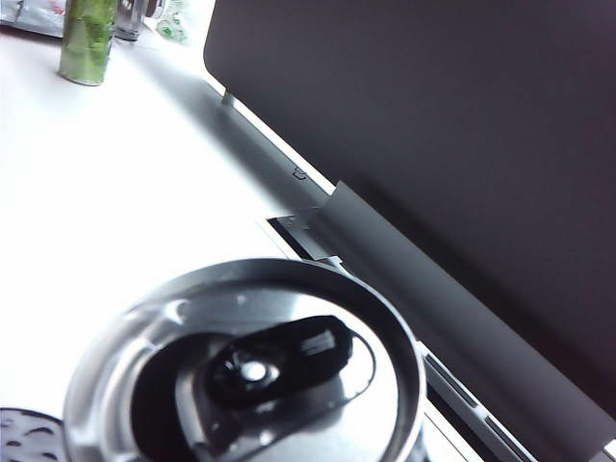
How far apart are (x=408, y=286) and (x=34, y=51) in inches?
23.71

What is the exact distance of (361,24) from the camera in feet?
1.691

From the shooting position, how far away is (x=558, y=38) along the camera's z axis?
376 mm

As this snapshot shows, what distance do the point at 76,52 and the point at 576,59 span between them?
0.563 m

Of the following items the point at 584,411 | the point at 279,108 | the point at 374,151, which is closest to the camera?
the point at 584,411

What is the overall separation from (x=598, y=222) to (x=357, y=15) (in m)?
0.343

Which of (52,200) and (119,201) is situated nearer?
(52,200)

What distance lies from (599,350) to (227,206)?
0.382 metres

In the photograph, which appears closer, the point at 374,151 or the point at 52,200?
the point at 52,200

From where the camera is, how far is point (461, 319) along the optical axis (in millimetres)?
433

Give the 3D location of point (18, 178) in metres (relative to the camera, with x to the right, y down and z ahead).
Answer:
(-0.263, -0.046, 0.393)

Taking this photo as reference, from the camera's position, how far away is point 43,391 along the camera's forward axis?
0.835 ft

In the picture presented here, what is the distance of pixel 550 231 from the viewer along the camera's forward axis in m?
0.395

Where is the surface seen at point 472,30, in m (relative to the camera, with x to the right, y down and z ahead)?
(0.154, -0.193, 0.426)

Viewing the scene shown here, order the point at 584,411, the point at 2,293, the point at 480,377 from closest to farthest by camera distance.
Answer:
the point at 2,293, the point at 584,411, the point at 480,377

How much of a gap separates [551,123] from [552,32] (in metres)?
0.077

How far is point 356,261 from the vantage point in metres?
0.497

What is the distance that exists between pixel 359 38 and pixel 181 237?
1.026 ft

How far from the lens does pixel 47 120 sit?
48.8cm

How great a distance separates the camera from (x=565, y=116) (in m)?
0.379

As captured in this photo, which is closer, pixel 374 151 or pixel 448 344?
pixel 448 344

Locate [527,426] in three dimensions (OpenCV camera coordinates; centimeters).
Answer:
(18.9, 17.4, 38.8)

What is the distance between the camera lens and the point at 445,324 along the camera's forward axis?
445 millimetres
